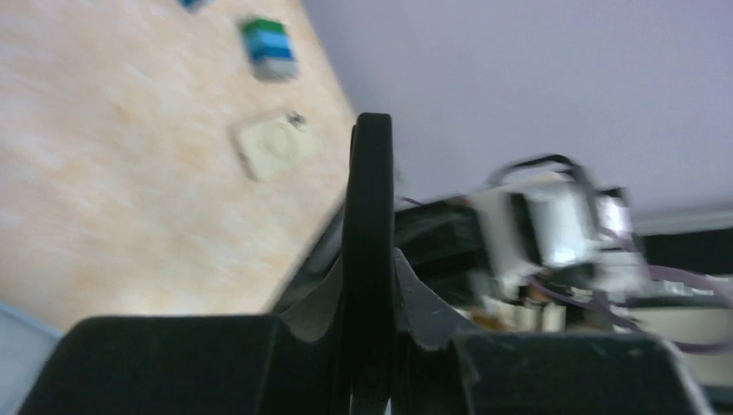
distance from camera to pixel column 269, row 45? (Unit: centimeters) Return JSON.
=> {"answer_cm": 52.5}
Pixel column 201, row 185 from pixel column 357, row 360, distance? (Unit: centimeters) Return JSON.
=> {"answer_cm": 39.6}
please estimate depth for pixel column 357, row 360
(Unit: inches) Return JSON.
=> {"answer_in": 3.5}
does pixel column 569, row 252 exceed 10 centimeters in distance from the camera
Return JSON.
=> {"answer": true}
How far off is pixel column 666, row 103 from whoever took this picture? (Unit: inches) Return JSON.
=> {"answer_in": 25.0}
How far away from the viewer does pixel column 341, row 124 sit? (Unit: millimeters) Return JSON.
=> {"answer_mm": 720}
